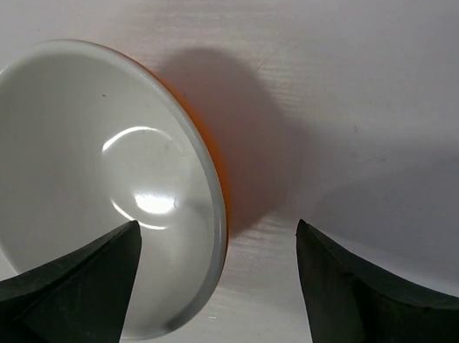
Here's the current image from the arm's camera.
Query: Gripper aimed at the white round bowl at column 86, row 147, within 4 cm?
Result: no
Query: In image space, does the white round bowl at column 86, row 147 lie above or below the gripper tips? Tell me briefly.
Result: The white round bowl at column 86, row 147 appears above the gripper tips in the 2D image.
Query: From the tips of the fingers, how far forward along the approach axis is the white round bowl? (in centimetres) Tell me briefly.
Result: 4.1 cm ahead.
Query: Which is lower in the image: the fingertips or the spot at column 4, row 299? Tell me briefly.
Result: The spot at column 4, row 299 is lower in the image.
